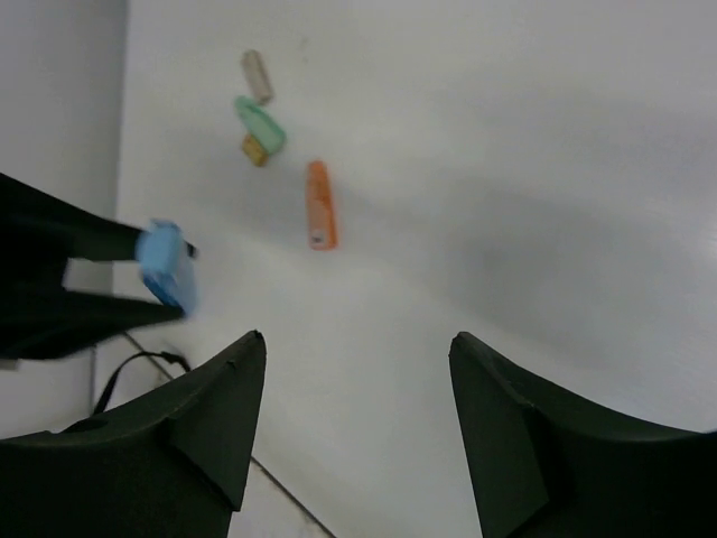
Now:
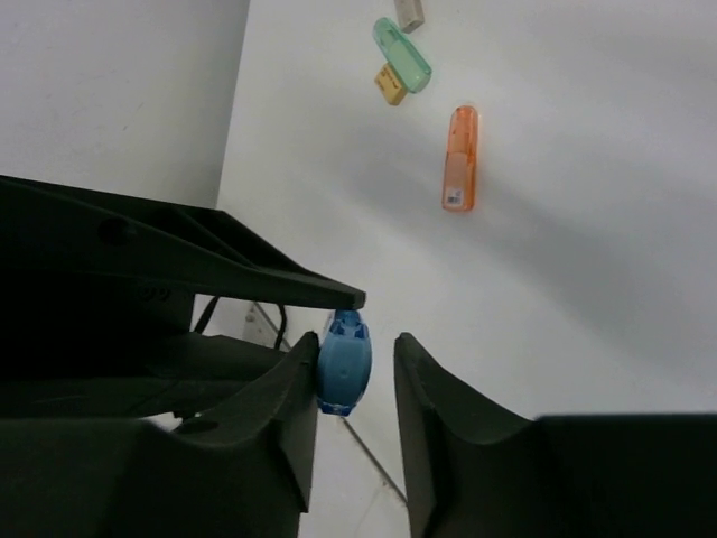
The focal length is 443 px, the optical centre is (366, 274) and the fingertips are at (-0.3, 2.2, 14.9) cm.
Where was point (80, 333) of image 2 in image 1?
out of view
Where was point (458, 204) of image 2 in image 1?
[323, 243]
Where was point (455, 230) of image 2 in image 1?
[325, 264]
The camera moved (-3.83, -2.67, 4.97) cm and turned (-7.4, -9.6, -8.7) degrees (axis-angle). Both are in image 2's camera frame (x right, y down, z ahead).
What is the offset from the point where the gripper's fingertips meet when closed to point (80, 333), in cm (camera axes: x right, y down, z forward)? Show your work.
Same point in image 1: out of view, so can't triangulate
Depth by eye: about 14.6 cm
Right of the camera: about -9.6 cm
Down from the camera: about 2.0 cm
Offset = (right, down, depth) - fingertips = (-9.6, 2.0, 14.6) - (-0.3, 2.2, 14.9) = (-9.3, -0.2, -0.3) cm
Between the fingers? no
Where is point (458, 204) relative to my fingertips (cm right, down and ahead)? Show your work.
Same point in image 1: (323, 243)
Lens distortion: small
With the camera's turn undone = (323, 243) rotated by (7.4, 9.6, 8.7) degrees = (407, 184)
Parallax in x = 407 - 458 = -51 px
Pixels from centre = 407 - 366 = 41 px
Depth = (focal length * move right - pixels from centre * move ahead) / parallax = (443 * (-3.83) - 41 * 4.97) / (-51) = (-1696.69 - 203.77) / (-51) = -1900.46 / (-51) = 37.3 cm
Right of the camera = (x - centre x) * depth / focal length = (458 - 366) * 37.3 / 443 = 7.7 cm
Down from the camera = (y - centre y) * depth / focal length = (204 - 274) * 37.3 / 443 = -5.9 cm
Offset = (right, down, depth) - fingertips = (7.7, -5.9, 37.3) - (-0.3, 2.2, 14.9) = (8.0, -8.1, 22.4) cm
Between the fingers? no
